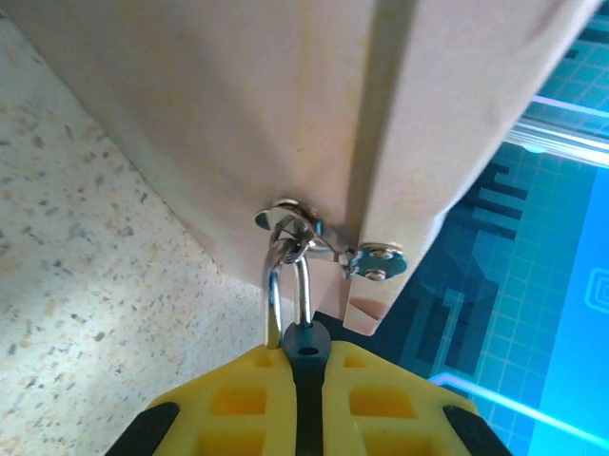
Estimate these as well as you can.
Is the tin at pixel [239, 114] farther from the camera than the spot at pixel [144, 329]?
nope
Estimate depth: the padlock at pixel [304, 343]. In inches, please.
3.2 inches
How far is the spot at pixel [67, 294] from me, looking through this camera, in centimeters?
10.2 centimeters
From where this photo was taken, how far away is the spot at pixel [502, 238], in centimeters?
70.5 centimeters
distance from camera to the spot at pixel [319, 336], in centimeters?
8.6 centimeters
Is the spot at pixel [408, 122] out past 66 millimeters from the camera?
nope
